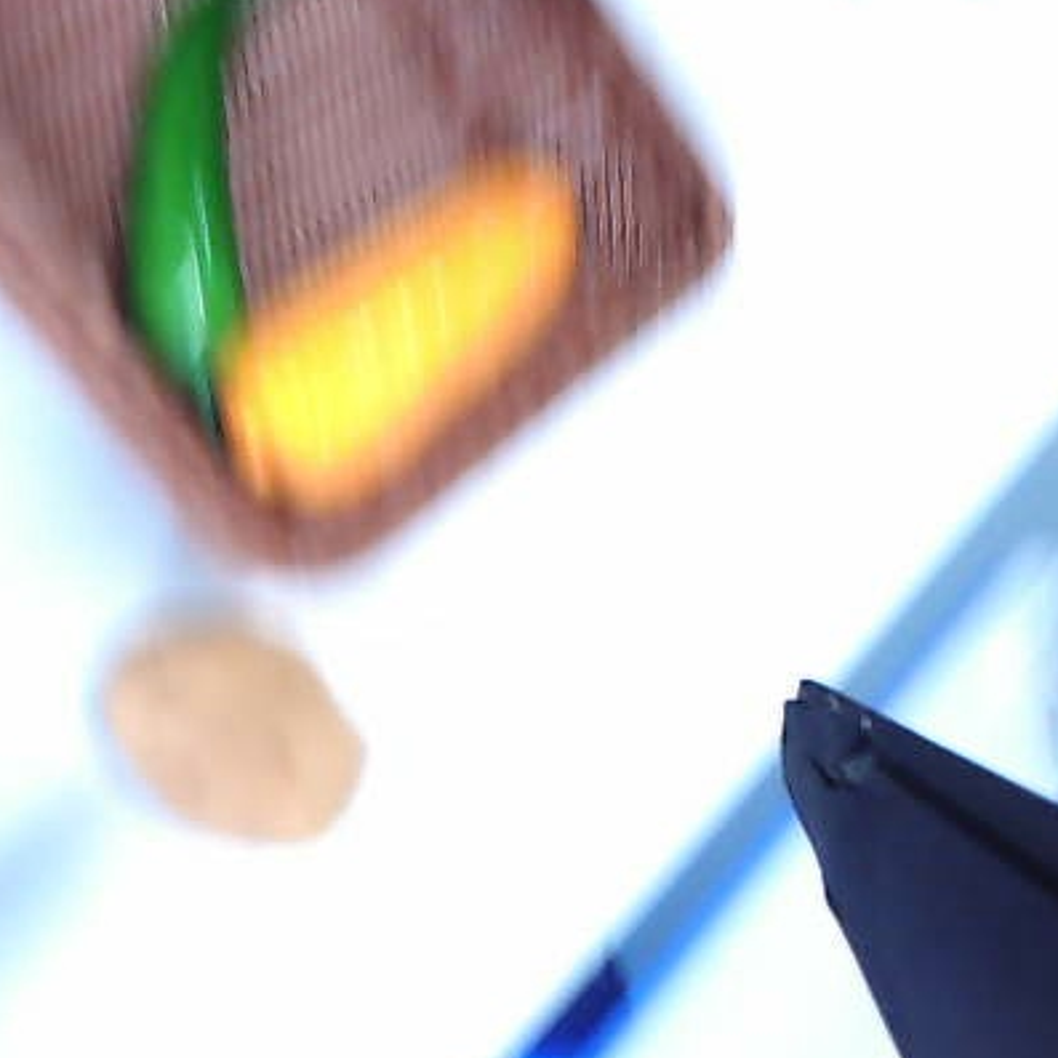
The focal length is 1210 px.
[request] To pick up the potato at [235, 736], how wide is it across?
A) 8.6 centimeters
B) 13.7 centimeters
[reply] A
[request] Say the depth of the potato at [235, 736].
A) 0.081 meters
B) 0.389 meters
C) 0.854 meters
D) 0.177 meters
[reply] B
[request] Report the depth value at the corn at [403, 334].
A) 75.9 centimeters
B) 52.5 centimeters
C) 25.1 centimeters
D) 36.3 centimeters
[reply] D
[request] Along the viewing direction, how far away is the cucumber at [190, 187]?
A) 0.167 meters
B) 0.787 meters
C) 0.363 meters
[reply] C
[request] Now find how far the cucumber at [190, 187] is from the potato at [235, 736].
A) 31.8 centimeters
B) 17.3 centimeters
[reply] B
